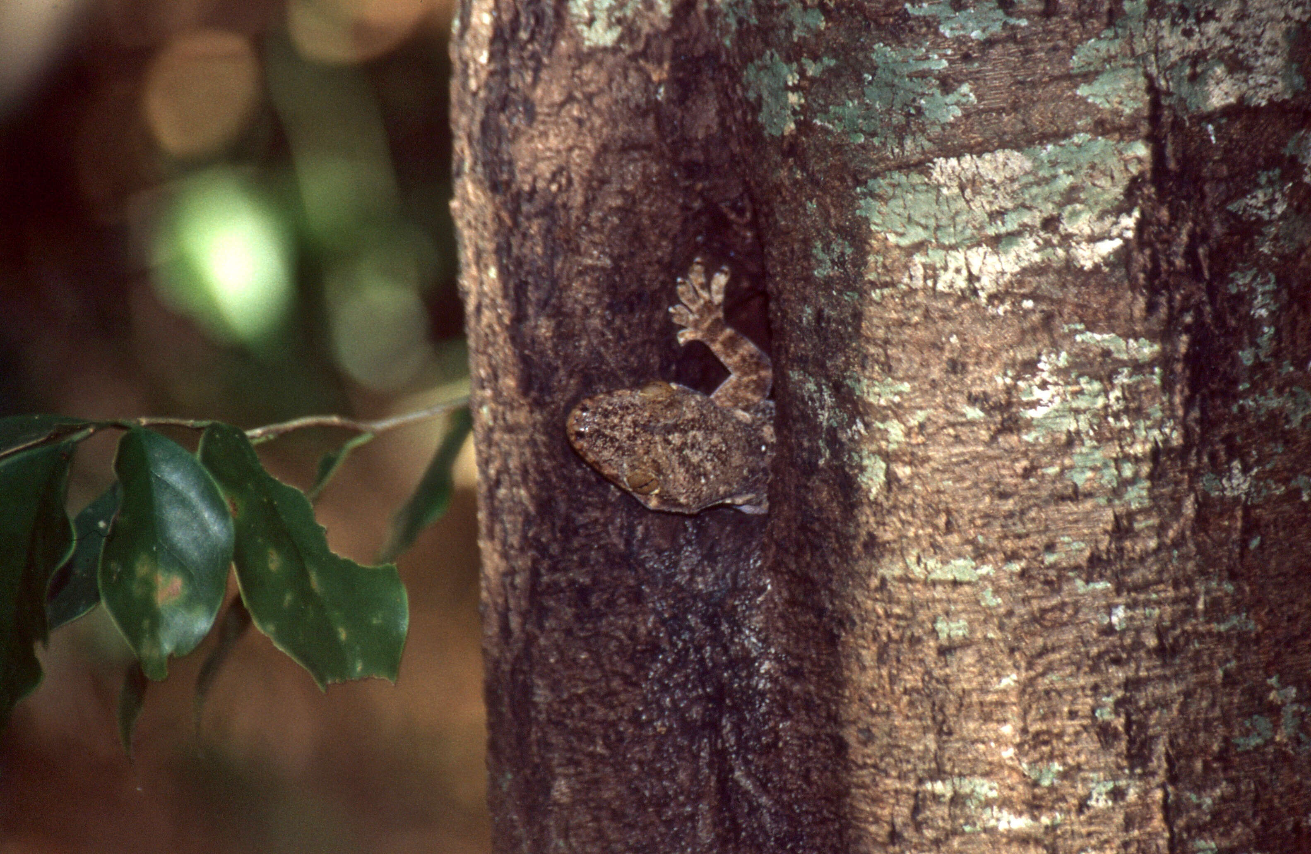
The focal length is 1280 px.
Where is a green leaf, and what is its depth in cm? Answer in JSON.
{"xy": [303, 574], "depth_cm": 21.3}
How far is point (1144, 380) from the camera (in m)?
0.181
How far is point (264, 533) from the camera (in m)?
0.212
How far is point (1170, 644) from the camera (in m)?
0.184
